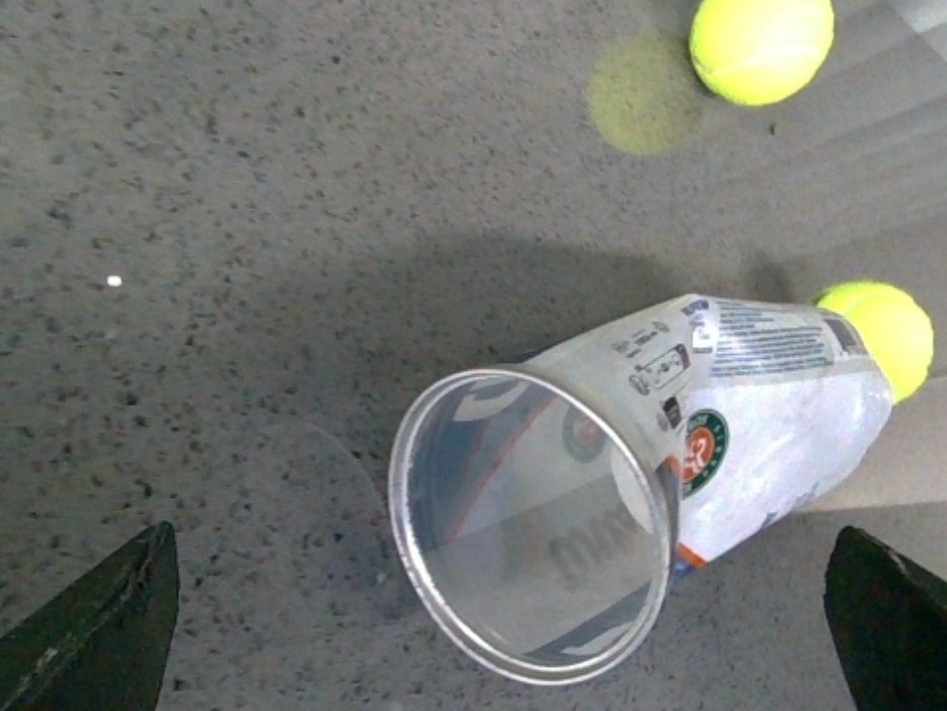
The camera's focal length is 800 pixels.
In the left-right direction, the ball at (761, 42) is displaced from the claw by 0.15 metres right.
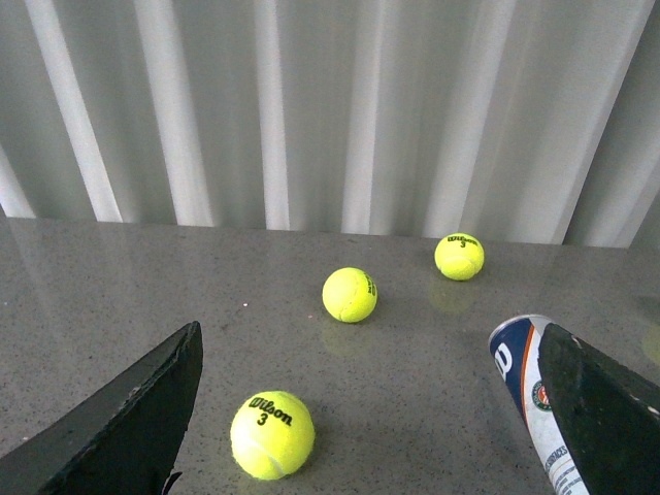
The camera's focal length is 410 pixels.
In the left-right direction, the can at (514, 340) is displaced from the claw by 0.15 metres right.
